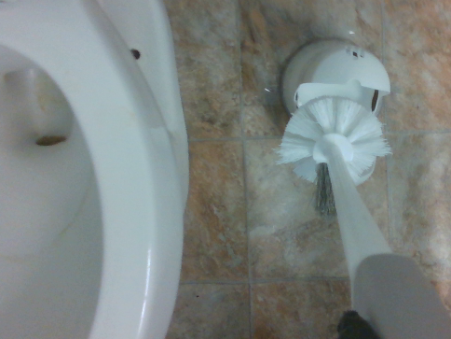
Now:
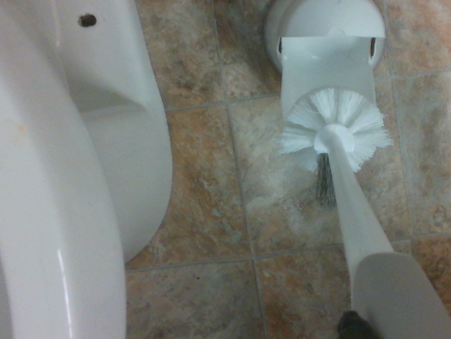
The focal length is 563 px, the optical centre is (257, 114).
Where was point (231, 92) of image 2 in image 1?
[247, 130]
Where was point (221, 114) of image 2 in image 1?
[235, 148]
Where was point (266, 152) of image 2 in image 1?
[271, 186]
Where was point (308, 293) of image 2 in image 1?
[295, 320]
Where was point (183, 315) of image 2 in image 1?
[178, 330]
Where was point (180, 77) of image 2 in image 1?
[204, 113]
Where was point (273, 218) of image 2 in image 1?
[271, 247]
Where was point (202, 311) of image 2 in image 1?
[196, 328]
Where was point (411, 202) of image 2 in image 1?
[393, 244]
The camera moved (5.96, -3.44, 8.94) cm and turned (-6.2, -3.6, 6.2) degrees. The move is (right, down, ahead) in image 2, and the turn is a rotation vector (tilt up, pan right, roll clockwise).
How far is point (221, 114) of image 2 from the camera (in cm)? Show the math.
Same point in image 1: (235, 148)
Lens distortion: small
With the camera's turn undone = (235, 148) rotated by (6.2, 3.6, -6.2) degrees = (271, 87)
Parallax in x = 271 - 221 = 50 px
Pixels from centre = 271 - 257 = 14 px
Depth = (focal length * move right - pixels from centre * move ahead) / parallax = (563 * 5.96 - 14 * 8.94) / 50 = (3355.48 - 125.16) / 50 = 3230.32 / 50 = 64.6 cm
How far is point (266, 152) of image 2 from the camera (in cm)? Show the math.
Same point in image 1: (271, 186)
Lens distortion: small
With the camera's turn undone = (271, 186) rotated by (6.2, 3.6, -6.2) degrees = (311, 121)
Parallax in x = 311 - 266 = 45 px
Pixels from centre = 311 - 257 = 54 px
Depth = (focal length * move right - pixels from centre * move ahead) / parallax = (563 * 5.96 - 54 * 8.94) / 45 = (3355.48 - 482.76) / 45 = 2872.72 / 45 = 63.8 cm
